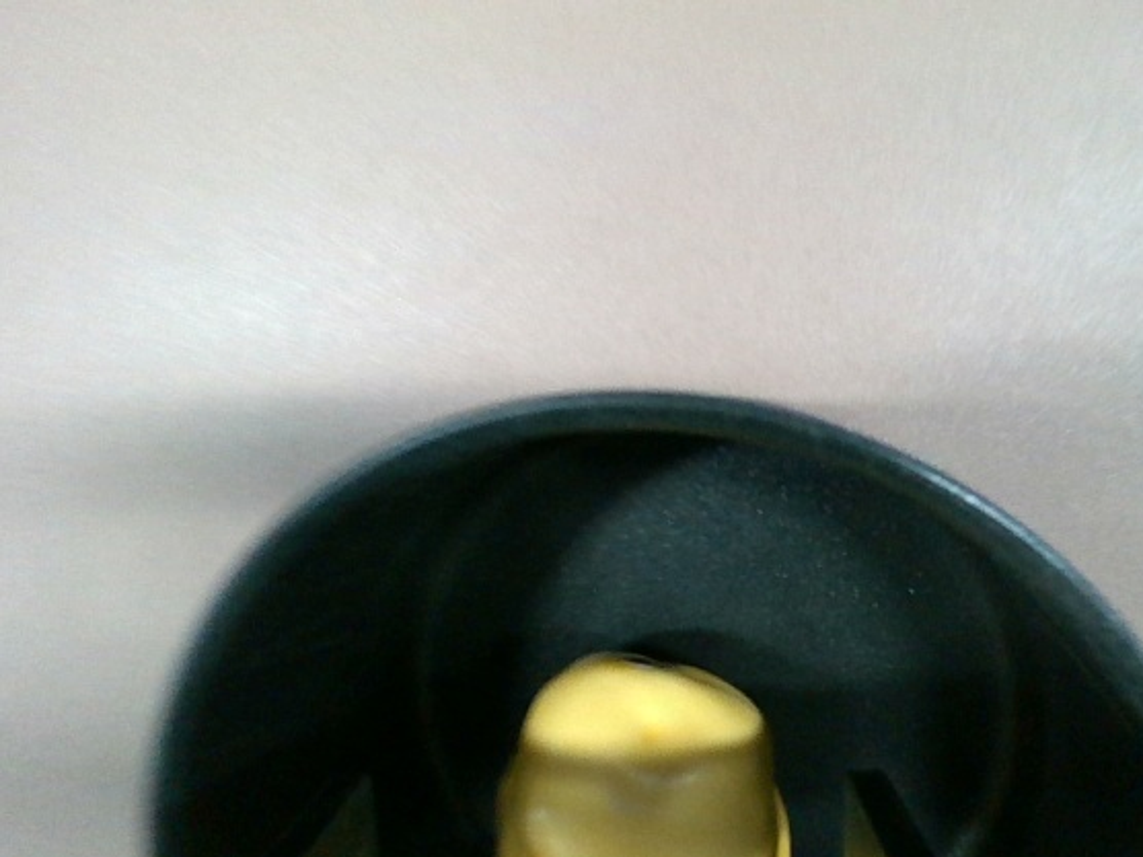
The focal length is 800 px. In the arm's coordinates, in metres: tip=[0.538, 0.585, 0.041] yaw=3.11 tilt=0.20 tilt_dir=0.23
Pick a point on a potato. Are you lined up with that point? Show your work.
Potato: at (644, 843)
Spot straight below the gripper: (610, 786)
Offset right in the image ≈ 0.010 m
Offset up in the image ≈ -0.004 m
Image right, in the arm's axes = (cos(yaw), sin(yaw)) = (cos(3.11), sin(3.11)) = (-1.000, 0.032)
Image up, in the arm's axes = (-sin(yaw), cos(yaw)) = (-0.032, -1.000)
Move = offset right * image right + offset up * image up = 0.010 * (-1.000, 0.032) + (-0.004) * (-0.032, -1.000) = (-0.010, 0.004) m
Goal = tip + move = (0.538, 0.585) + (-0.010, 0.004) = (0.528, 0.589) m
Length of the move = sqrt((-0.010)^2 + 0.004^2) = 0.011 m
Lined up (within 0.02 m)? 0.011 < 0.02, so yes
